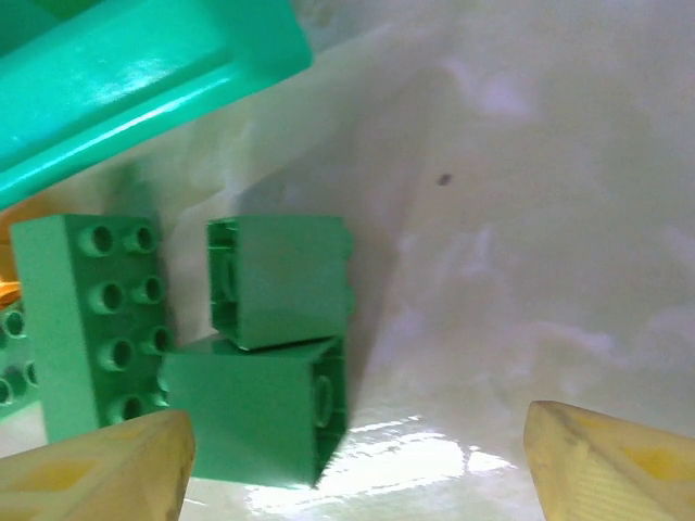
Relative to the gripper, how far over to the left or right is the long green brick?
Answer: left by 72 mm
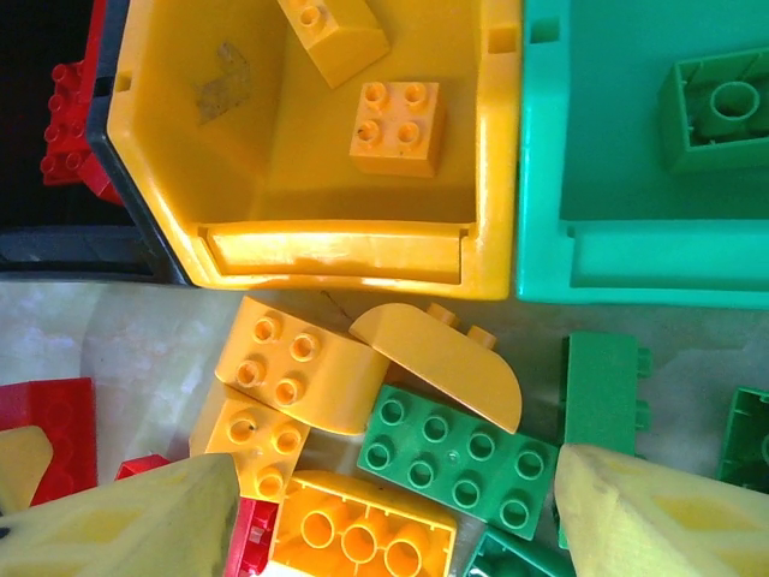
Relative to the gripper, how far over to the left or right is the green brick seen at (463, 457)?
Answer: right by 23 mm
